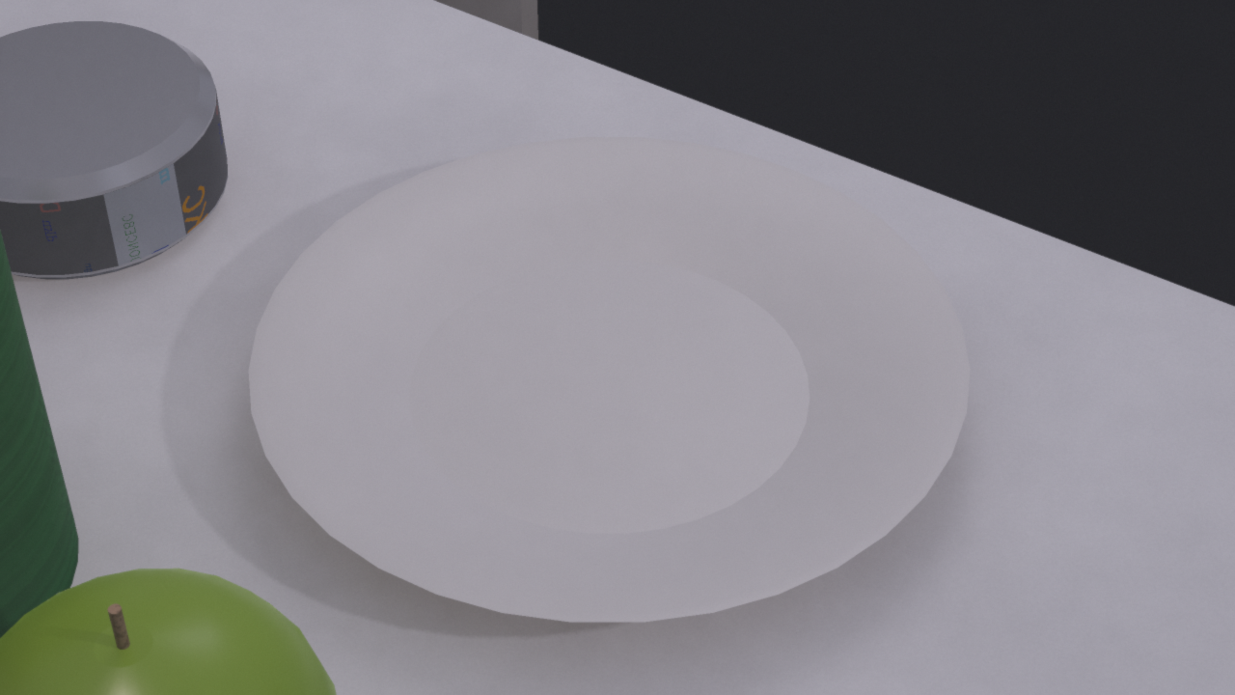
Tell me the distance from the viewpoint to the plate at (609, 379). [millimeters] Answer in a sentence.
Along the camera's viewing axis, the plate at (609, 379) is 548 mm out.
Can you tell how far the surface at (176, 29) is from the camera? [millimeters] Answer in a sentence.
The estimated depth of the surface at (176, 29) from the camera is 678 mm.
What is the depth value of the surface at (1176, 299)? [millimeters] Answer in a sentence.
Judging by eye, the surface at (1176, 299) is 577 mm from the camera.
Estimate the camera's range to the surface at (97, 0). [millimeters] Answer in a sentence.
The scene depth at the surface at (97, 0) is 691 mm.
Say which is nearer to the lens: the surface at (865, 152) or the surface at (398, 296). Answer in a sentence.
Between the surface at (865, 152) and the surface at (398, 296), the one more in the foreground is the surface at (398, 296).
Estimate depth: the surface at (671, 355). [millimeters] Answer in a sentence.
The distance from the camera to the surface at (671, 355) is 555 mm.
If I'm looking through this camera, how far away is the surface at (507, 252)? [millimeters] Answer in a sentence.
In this image, the depth of the surface at (507, 252) is roughly 582 mm.
